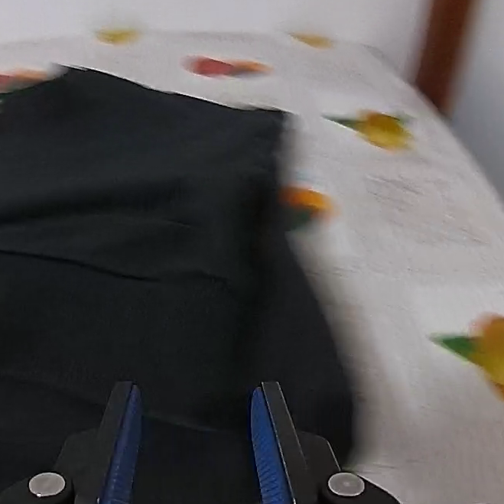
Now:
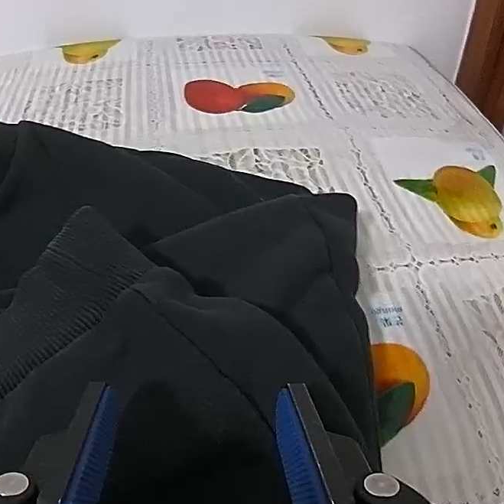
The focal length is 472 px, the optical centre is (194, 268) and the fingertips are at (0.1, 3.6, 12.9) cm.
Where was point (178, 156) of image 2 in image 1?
[192, 98]
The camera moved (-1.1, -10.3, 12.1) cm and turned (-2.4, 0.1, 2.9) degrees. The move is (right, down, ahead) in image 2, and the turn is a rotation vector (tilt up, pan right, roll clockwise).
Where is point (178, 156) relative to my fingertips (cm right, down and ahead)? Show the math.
In image 1: (192, 98)
Lens distortion: too large to triangulate
Depth by eye ≈ 26.9 cm
Right of the camera = (x - centre x) · depth / focal length = (178 - 194) · 26.9 / 472 = -0.9 cm
Down from the camera = (y - centre y) · depth / focal length = (156 - 268) · 26.9 / 472 = -6.4 cm
Offset = (right, down, depth) - fingertips = (-0.9, -6.4, 26.9) - (0.1, 3.6, 12.9) = (-1.0, -10.0, 14.0) cm
Between the fingers? no
